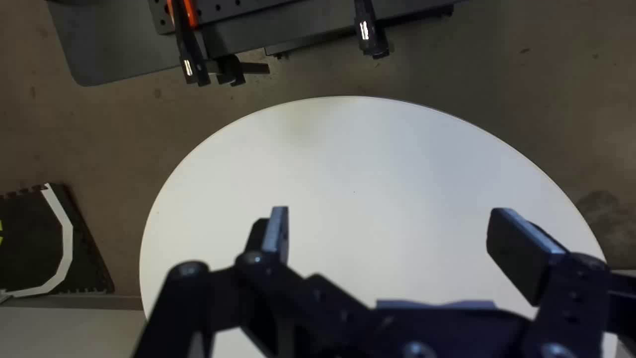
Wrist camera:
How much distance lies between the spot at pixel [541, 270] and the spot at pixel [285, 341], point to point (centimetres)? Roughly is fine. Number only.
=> 9
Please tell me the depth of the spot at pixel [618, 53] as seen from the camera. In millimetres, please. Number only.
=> 888
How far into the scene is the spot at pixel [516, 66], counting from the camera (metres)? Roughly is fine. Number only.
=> 0.94
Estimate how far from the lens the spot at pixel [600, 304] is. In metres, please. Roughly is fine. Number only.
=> 0.09
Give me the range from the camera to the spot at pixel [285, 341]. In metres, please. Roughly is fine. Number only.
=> 0.10
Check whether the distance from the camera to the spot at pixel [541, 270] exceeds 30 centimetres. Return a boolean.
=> false
